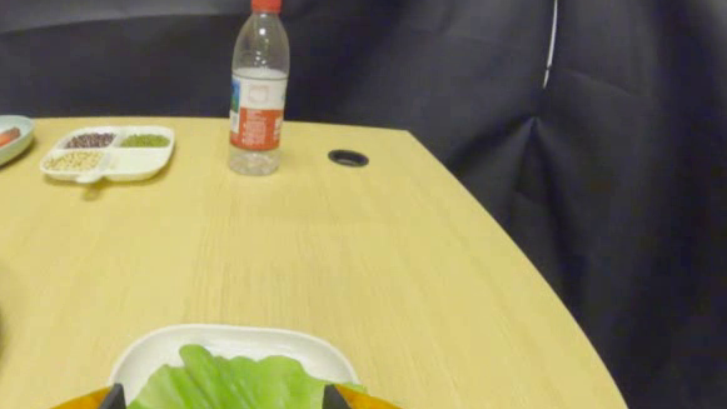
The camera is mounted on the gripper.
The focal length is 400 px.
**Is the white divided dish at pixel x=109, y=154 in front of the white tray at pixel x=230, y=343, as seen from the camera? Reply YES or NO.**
NO

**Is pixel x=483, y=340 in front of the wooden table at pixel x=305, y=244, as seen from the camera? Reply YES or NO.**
YES

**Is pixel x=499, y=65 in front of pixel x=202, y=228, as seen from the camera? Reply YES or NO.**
NO

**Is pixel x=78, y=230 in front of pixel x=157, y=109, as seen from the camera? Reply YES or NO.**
YES

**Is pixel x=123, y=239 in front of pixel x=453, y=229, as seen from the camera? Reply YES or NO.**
YES

